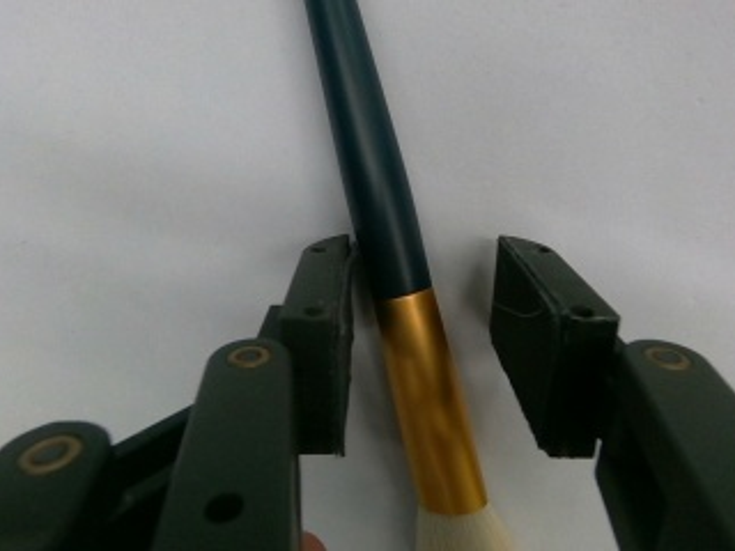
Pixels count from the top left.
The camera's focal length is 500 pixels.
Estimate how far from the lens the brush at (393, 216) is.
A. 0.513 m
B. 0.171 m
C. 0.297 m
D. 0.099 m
D
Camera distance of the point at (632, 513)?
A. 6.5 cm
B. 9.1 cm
A
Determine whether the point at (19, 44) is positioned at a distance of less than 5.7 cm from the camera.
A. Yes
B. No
B
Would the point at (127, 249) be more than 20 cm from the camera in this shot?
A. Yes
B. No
B
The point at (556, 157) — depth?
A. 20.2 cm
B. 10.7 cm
B
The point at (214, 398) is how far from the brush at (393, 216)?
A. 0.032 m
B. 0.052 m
B
